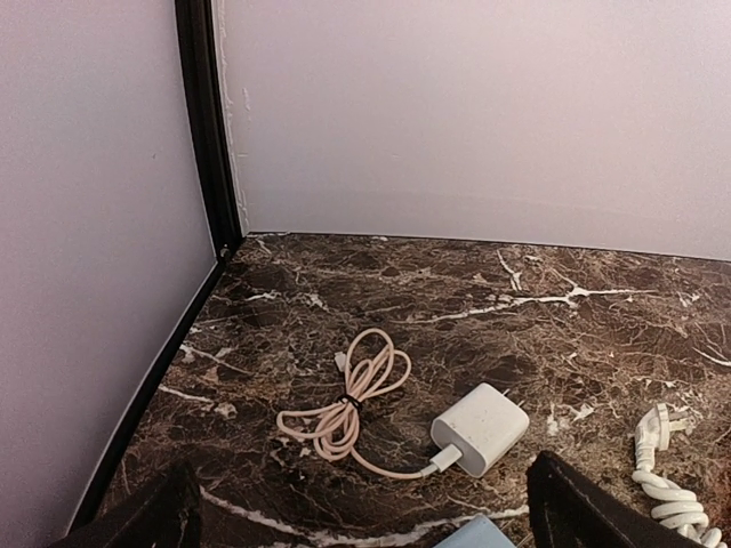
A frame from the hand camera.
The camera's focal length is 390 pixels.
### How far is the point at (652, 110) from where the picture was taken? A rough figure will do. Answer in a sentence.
I'd say 0.33 meters.

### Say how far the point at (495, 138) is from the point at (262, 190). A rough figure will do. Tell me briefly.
Just about 0.27 meters.

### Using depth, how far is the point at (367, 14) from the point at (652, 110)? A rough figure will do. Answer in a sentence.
I get 0.33 meters.

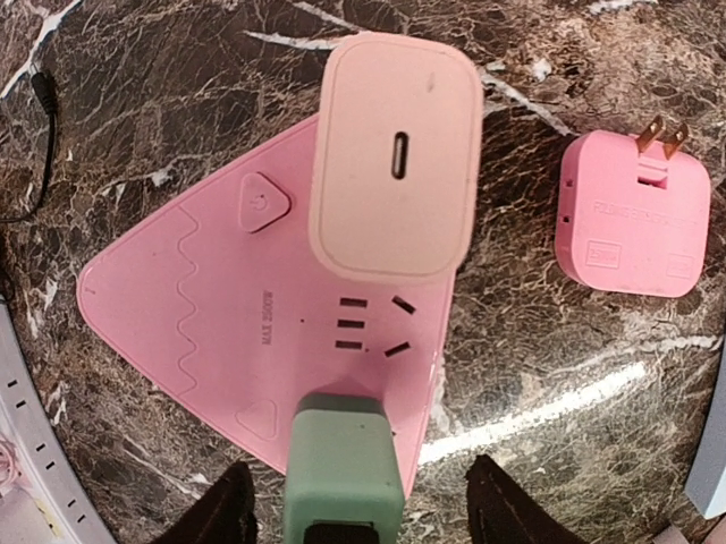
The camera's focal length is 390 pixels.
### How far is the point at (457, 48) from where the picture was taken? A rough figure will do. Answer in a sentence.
I'd say 0.12 meters.

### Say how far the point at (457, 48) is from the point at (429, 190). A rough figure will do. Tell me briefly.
Just about 0.10 meters.

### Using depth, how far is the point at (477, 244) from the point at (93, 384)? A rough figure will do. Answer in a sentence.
I get 0.20 meters.

